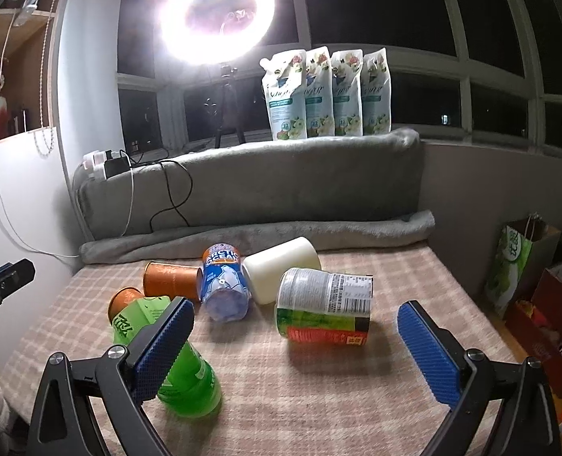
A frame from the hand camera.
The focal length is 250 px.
Query: i need the depth for the spot at pixel [325, 341]
1) 13 centimetres 2) 24 centimetres
Result: 2) 24 centimetres
Query: Depth estimate for the spot at pixel [319, 222], please.
1) 45 centimetres 2) 65 centimetres 3) 31 centimetres 4) 21 centimetres
Result: 1) 45 centimetres
Query: What distance is the spot at pixel [221, 198] from the camera at?
1) 48 centimetres 2) 11 centimetres 3) 23 centimetres 4) 5 centimetres
Result: 1) 48 centimetres
Query: Find the distance between the spot at pixel [266, 68] and the camera.
1) 51 centimetres 2) 23 centimetres
Result: 1) 51 centimetres
